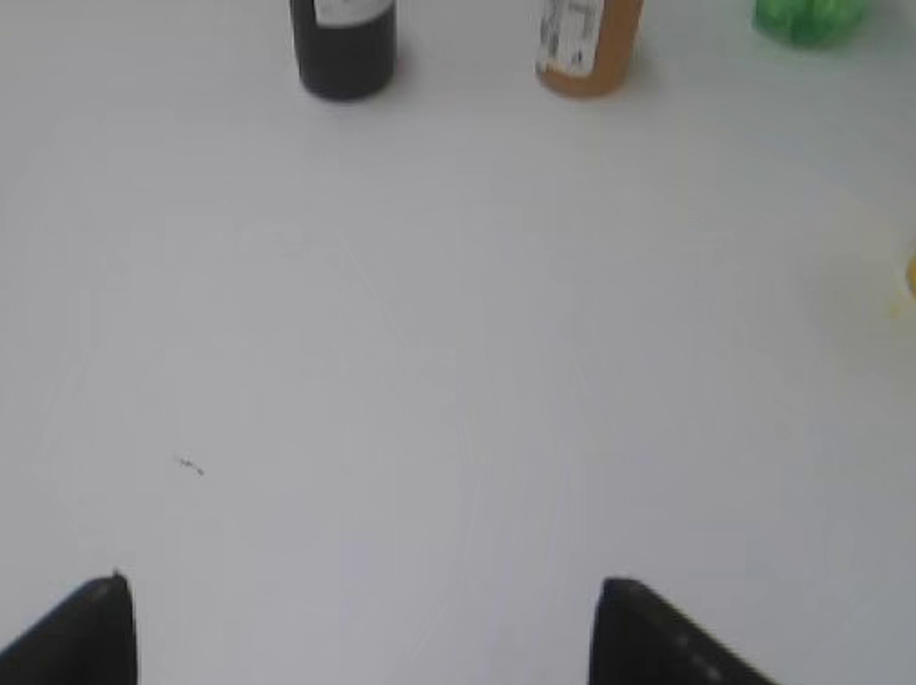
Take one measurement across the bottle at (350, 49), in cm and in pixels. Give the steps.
Real size ≈ 5.7 cm
Endpoints: (296, 49), (394, 49)
Size in the image = 394 - 296 = 98 px
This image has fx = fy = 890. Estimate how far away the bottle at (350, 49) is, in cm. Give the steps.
Depth = focal length * real size / size in the image = 890 * 5.7 / 98 = 51.8 cm
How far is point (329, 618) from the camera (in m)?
0.342
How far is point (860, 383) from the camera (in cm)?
39.3
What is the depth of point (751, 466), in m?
0.371
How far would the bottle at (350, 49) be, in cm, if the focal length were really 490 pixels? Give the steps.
Depth = focal length * real size / size in the image = 490 * 5.7 / 98 = 28.5 cm
